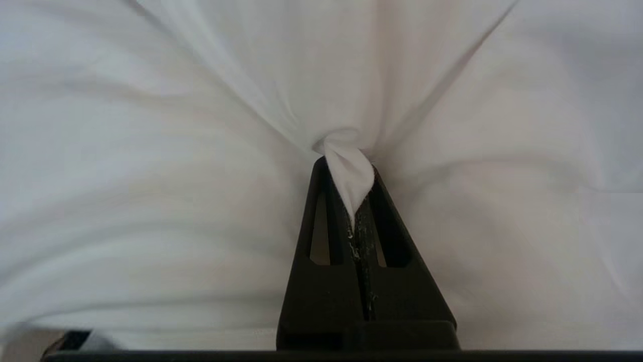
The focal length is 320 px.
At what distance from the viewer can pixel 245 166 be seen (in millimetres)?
158

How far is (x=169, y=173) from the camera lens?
6.21 inches

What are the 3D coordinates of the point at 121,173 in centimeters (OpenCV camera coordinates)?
(-9.6, -0.4, 15.3)

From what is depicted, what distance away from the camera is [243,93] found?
157 millimetres

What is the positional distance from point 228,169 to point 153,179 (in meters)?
0.036

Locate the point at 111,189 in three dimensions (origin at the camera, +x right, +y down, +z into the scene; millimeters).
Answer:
(-100, 4, 152)

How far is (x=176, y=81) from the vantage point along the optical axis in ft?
0.525

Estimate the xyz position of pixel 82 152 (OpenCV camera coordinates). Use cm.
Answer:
(-11.4, -1.4, 15.2)

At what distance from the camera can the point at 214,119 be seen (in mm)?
166

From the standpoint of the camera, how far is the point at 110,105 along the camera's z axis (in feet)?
0.509

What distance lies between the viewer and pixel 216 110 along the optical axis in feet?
0.541

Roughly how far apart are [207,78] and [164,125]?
0.033 metres

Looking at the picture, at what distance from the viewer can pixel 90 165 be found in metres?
0.152

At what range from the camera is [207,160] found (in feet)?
0.528
